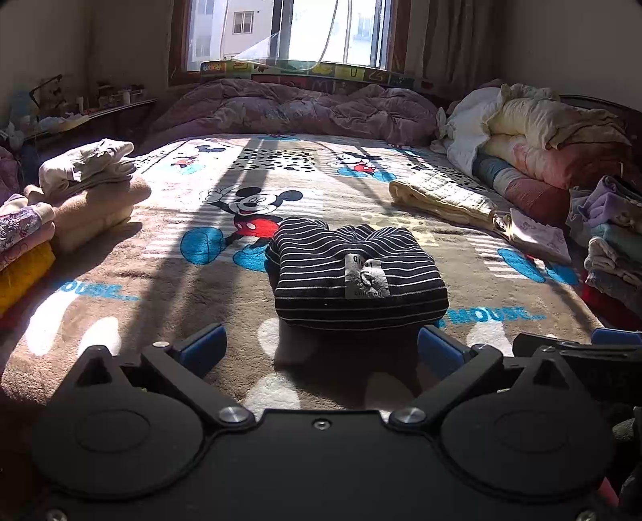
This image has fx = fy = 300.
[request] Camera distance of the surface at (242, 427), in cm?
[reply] Roughly 5.6 centimeters
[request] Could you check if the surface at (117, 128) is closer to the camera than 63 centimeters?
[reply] No
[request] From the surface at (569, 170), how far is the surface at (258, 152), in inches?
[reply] Roughly 41.2 inches
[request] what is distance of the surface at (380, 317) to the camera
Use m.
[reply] Roughly 0.305 meters
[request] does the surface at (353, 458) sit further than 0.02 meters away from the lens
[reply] Yes
